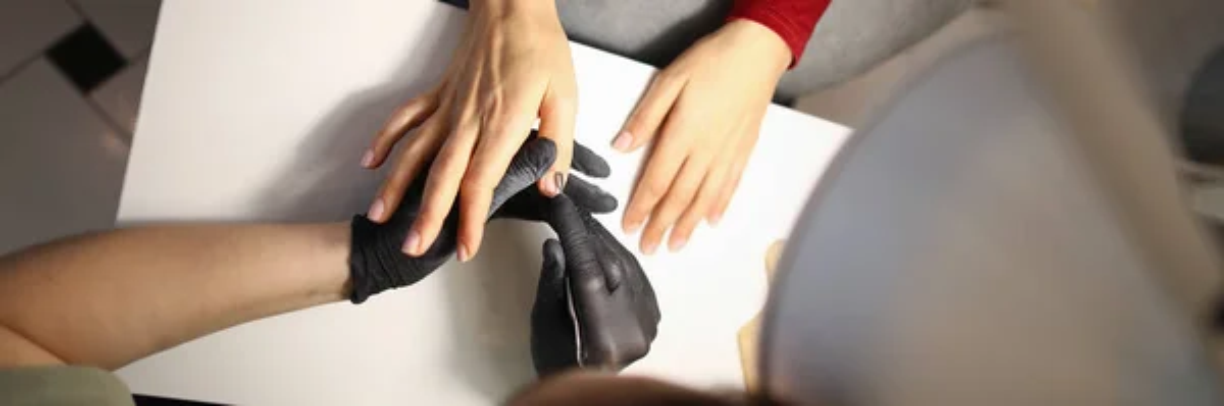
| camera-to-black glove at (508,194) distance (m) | 0.848 |
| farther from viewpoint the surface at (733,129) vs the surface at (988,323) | surface at (733,129) |
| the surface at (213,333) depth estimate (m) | 0.850 |
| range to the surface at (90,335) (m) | 0.809 |
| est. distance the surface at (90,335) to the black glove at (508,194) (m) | 0.283 |
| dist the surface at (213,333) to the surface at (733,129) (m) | 0.397 |
